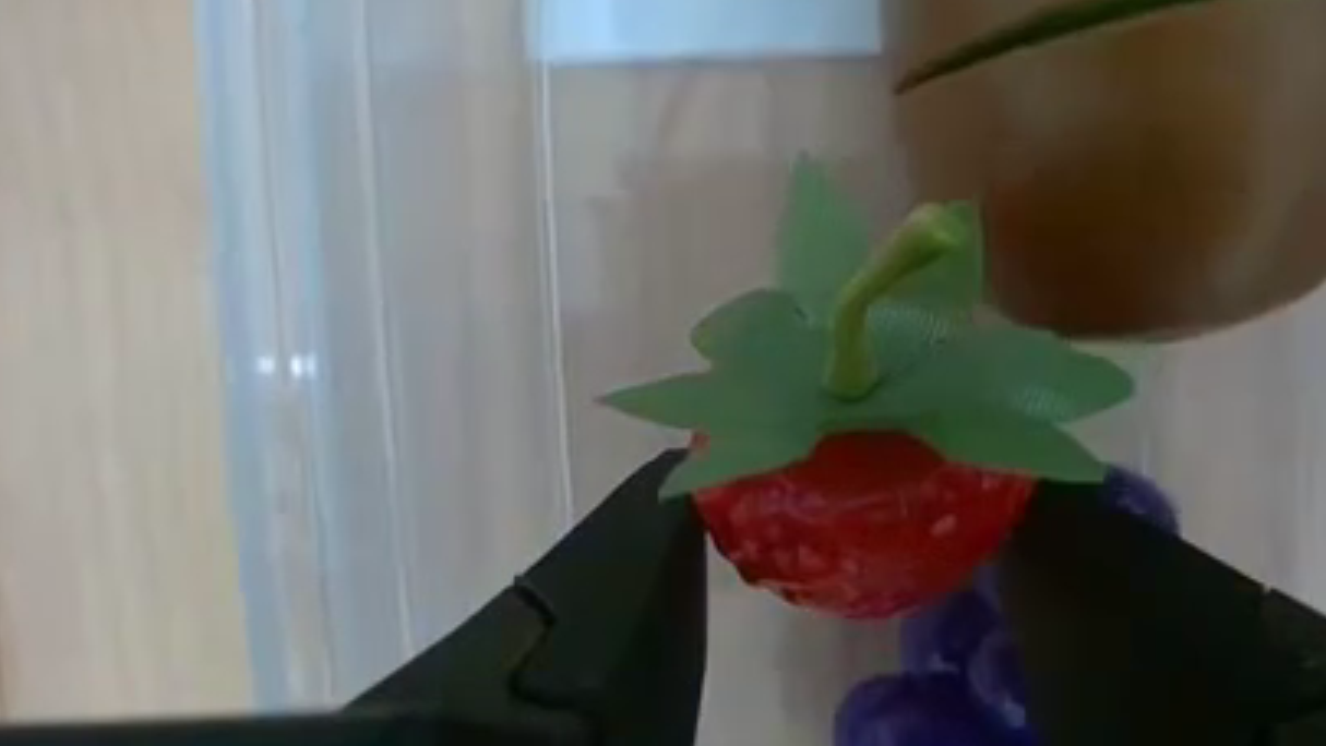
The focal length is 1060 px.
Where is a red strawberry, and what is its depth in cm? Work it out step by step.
Location: (862, 531)
Edge pixels: (743, 576), (990, 471)
Apparent span = √((990 − 743)² + (576 − 471)²) = 268 px
Real span ≈ 2.3 cm
Distance from the camera = focal length × real span / apparent span = 1060 × 2.3 / 268 = 9.1 cm
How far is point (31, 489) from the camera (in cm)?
13.4
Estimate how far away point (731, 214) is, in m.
0.139
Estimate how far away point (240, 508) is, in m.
0.136
